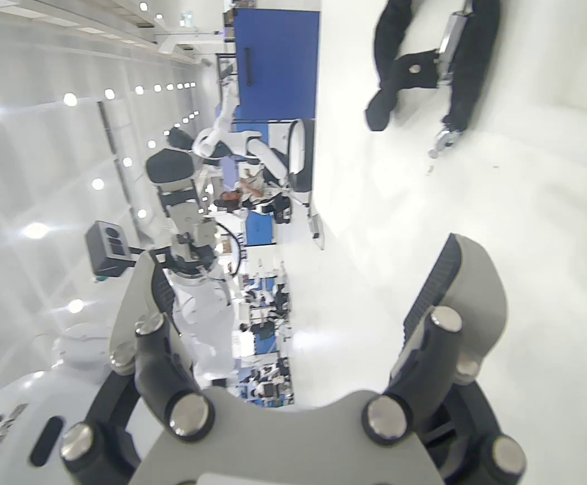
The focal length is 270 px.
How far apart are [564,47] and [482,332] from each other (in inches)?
7.72

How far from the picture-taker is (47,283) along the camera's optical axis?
10.827 feet

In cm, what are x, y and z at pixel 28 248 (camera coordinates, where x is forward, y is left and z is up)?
(308.3, 338.2, -8.0)

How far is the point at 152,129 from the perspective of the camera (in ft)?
18.799

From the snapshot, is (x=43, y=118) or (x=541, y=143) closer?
(x=541, y=143)

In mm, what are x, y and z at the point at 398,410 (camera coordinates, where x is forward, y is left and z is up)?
(58, -23, -36)

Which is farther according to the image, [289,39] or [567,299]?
[289,39]

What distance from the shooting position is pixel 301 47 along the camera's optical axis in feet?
3.449

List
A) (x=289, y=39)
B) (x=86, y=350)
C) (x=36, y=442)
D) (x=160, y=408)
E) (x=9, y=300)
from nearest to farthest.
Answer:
(x=160, y=408) → (x=36, y=442) → (x=86, y=350) → (x=289, y=39) → (x=9, y=300)

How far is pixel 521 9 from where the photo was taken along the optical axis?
17.2 cm

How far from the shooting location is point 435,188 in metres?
0.277

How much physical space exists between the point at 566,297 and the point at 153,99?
740.2 cm

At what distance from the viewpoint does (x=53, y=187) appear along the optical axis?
3463 millimetres

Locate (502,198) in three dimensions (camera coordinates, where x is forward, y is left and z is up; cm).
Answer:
(20.4, -16.0, 3.3)

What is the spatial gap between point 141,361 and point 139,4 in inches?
297.31

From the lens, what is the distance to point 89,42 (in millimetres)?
4156

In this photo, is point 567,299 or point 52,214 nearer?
point 567,299

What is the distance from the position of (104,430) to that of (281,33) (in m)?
1.297

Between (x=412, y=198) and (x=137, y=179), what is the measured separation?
601.3 cm

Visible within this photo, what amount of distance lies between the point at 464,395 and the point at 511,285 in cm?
16.8

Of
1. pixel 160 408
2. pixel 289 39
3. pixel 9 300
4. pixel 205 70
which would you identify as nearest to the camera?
pixel 160 408

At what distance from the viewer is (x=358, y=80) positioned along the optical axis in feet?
1.438

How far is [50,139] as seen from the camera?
3.438 meters
